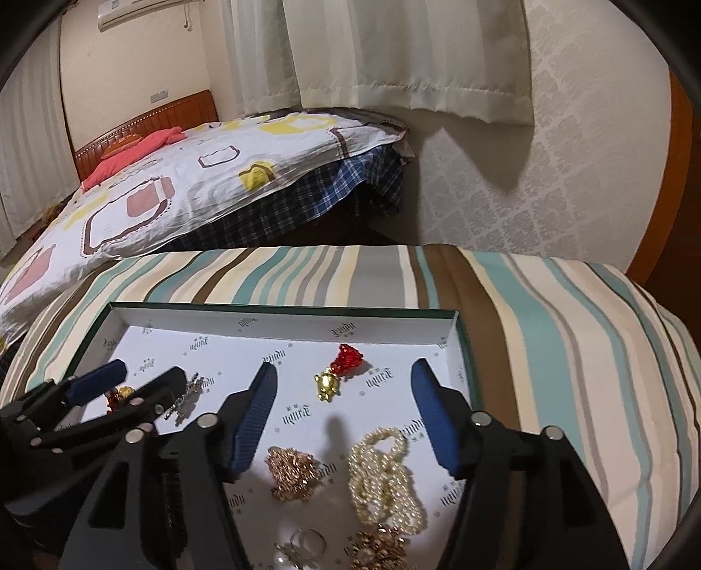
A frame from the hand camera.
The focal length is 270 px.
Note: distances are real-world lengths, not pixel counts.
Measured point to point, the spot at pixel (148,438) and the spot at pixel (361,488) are 10.6 cm apart.
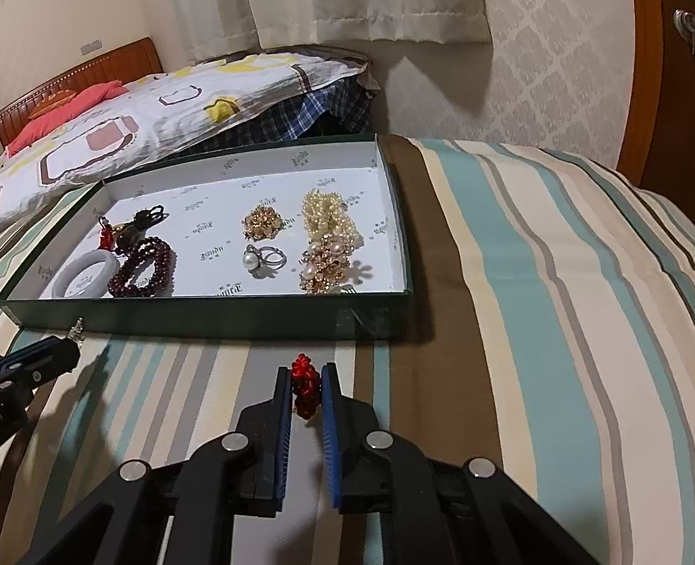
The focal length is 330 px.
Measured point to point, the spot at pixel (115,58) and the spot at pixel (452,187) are 278.4 cm apart.
